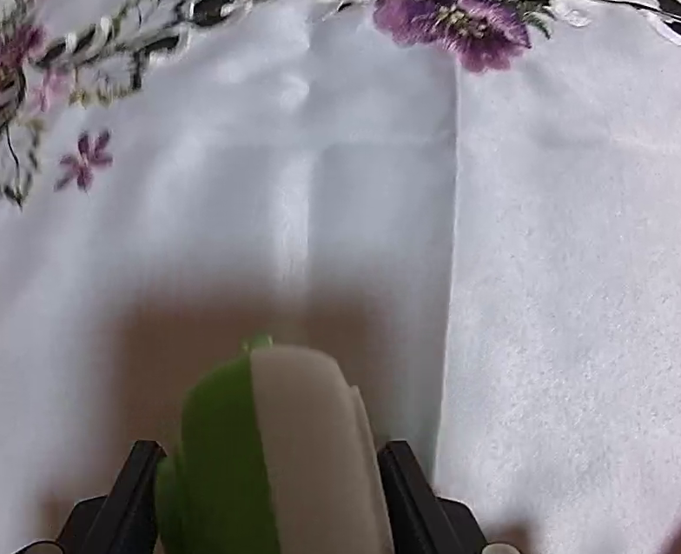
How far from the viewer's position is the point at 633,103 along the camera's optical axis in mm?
155

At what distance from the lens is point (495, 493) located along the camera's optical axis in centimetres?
11.6

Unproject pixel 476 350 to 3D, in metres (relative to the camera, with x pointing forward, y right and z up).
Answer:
(0.132, 0.035, -0.018)

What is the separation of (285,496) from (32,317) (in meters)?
0.13

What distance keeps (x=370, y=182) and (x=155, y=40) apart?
0.411 ft

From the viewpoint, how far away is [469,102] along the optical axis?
0.539 ft

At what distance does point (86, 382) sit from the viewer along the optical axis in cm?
14.5

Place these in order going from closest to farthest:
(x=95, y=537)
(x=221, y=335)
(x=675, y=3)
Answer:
(x=95, y=537) < (x=221, y=335) < (x=675, y=3)

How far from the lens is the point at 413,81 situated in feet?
0.56

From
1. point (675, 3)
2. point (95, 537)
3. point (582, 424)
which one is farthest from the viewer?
point (675, 3)

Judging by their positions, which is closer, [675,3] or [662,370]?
[662,370]

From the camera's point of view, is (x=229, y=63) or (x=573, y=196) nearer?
(x=573, y=196)

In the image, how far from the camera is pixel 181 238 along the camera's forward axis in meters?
0.16

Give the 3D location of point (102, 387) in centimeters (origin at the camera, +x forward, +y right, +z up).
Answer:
(14.3, -6.9, -3.2)

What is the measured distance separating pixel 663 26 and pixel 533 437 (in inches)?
6.57

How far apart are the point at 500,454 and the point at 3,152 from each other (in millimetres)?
224

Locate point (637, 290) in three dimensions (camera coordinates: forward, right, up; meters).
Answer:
(0.131, 0.082, -0.003)

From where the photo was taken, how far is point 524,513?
0.371 feet

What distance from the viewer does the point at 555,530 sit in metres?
0.11

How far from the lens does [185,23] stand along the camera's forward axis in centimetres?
20.7

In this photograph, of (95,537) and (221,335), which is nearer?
(95,537)

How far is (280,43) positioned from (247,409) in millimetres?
153
